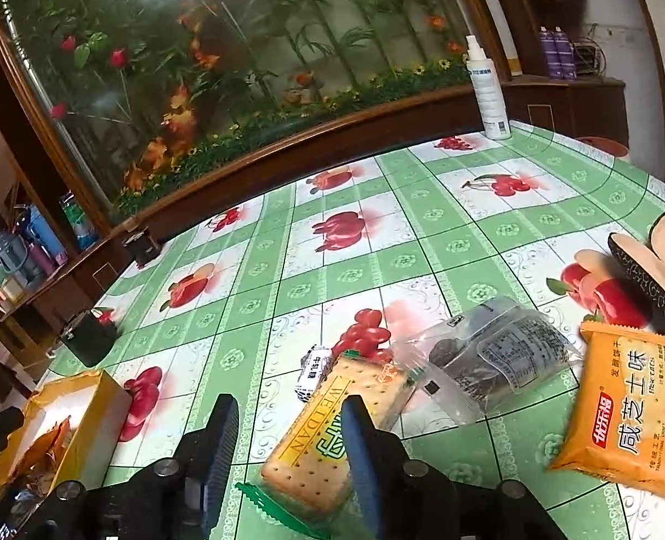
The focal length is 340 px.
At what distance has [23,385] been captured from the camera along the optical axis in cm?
66.5

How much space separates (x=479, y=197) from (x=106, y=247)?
4.922ft

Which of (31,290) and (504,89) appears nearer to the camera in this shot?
(504,89)

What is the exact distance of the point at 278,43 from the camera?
104.4cm

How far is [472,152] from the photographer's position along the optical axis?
1.522ft

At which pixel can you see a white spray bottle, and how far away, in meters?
(487,90), 0.436 meters

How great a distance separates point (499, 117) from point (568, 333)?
1.367 ft

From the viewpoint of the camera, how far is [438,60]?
42.88 inches

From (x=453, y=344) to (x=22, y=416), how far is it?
0.317 meters

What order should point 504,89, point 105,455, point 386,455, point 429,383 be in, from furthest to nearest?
point 504,89, point 105,455, point 429,383, point 386,455

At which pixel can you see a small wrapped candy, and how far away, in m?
(313, 370), 0.196 m

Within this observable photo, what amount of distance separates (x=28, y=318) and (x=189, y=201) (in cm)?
141.6

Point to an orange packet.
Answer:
(624, 411)

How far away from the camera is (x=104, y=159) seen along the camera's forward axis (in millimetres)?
1173

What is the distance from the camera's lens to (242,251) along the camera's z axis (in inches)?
17.19

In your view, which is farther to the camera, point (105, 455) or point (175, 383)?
point (175, 383)

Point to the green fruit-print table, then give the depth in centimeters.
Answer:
(430, 243), 30.6 centimeters

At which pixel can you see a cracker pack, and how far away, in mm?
(331, 447), 151 mm

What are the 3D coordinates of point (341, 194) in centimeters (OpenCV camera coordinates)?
(1.4, -10.8, 47.6)

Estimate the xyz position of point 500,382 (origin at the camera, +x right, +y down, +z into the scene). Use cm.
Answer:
(7.5, 4.6, 12.7)

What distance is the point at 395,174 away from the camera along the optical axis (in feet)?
1.551

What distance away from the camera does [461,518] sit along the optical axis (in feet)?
0.199
